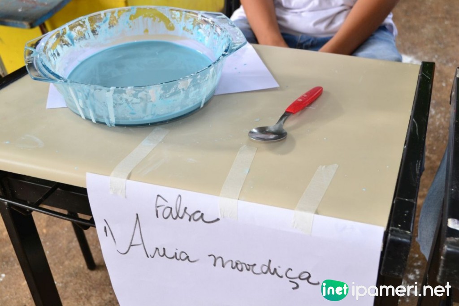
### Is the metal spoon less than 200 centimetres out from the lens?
yes

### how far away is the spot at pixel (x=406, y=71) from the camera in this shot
92.1 centimetres

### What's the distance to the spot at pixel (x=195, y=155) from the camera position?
76.6 centimetres

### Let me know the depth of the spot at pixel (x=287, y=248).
71.0 centimetres

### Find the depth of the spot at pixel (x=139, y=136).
79.9 centimetres

